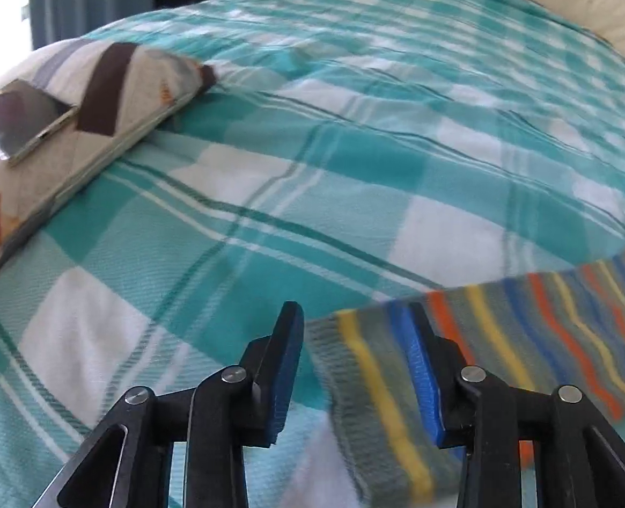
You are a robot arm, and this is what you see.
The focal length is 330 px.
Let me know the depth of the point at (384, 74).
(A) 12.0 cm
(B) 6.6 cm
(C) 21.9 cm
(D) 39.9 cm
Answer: D
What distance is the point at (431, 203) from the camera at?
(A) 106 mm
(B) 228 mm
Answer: B
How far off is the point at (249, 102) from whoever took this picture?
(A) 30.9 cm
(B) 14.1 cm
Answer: A
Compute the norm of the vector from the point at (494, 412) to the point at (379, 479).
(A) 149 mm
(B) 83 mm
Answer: B
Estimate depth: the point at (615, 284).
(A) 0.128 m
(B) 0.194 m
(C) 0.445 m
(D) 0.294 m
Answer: B
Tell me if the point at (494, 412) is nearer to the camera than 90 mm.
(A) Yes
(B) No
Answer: A
